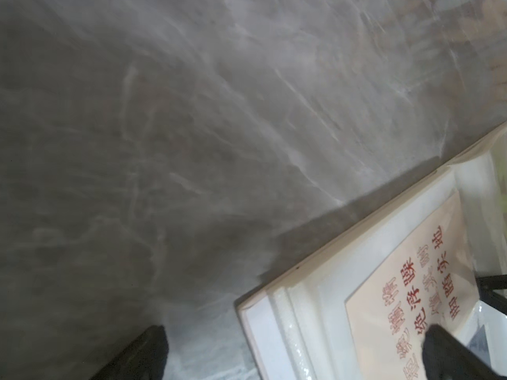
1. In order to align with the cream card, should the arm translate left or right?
Right.
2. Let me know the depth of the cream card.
Approximately 18.0 cm.
